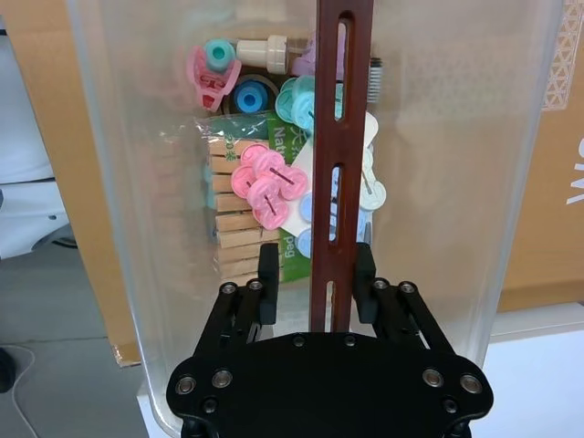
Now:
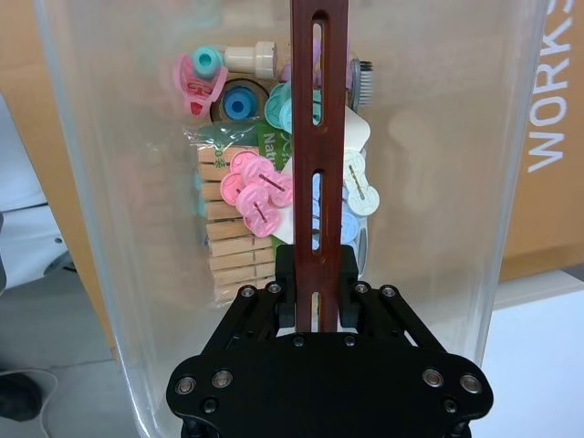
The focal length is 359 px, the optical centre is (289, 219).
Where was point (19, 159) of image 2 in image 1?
[21, 129]
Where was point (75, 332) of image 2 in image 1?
[57, 308]
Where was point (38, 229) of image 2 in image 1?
[35, 206]
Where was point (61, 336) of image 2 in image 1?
[42, 311]
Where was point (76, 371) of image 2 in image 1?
[55, 348]
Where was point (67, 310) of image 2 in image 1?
[51, 285]
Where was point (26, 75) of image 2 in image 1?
[46, 42]
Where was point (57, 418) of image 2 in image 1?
[31, 393]
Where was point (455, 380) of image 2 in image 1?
on the gripper
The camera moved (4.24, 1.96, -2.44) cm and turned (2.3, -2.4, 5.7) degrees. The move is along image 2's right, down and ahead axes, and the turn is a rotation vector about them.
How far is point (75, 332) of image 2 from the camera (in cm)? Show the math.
In image 1: (57, 308)
Lens distortion: small
Corrected for the turn = (57, 308) rotated by (-2.3, 2.4, -5.7) degrees = (86, 343)
Parallax in x = 86 - 75 = 11 px
Pixels from centre = 86 - 289 = -203 px
Depth = (focal length * move right - pixels from centre * move ahead) / parallax = (359 * 4.24 - (-203) * (-2.44)) / 11 = (1522.16 - 495.32) / 11 = 1026.84 / 11 = 93.3 cm
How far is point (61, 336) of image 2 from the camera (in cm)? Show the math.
In image 1: (42, 311)
Lens distortion: small
Corrected for the turn = (42, 311) rotated by (-2.3, 2.4, -5.7) degrees = (71, 347)
Parallax in y = 347 - 336 = 11 px
Pixels from centre = 347 - 219 = 128 px
Depth = (focal length * move down - pixels from centre * move ahead) / parallax = (359 * 1.96 - 128 * (-2.44)) / 11 = (703.64 - (-312.32)) / 11 = 1015.96 / 11 = 92.4 cm
